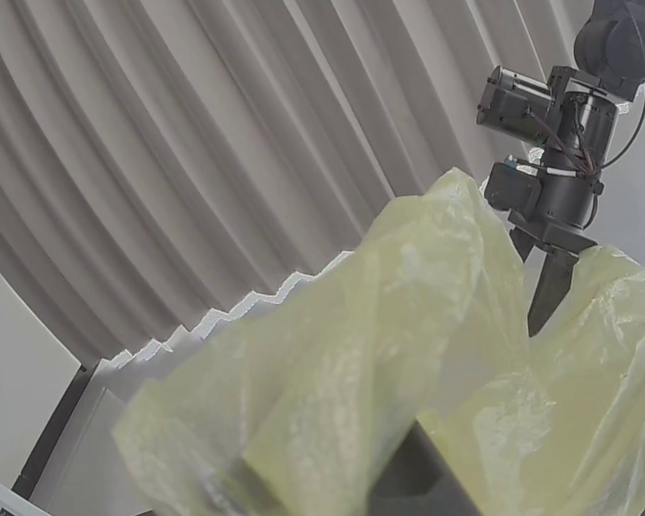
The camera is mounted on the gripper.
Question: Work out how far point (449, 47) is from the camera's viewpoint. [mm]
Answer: 1180

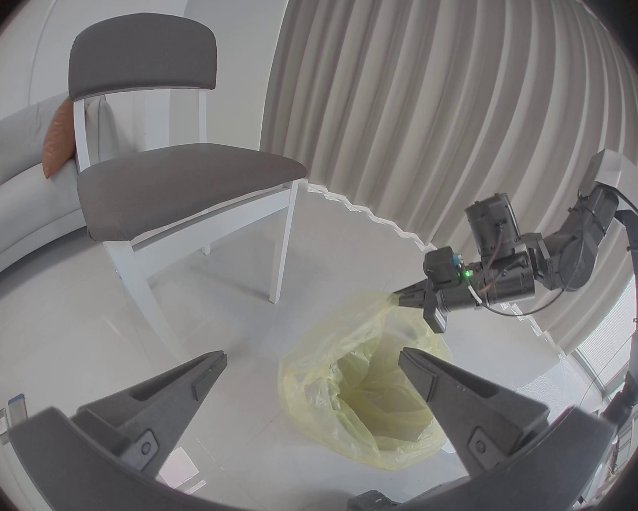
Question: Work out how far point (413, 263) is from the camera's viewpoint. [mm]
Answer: 1058

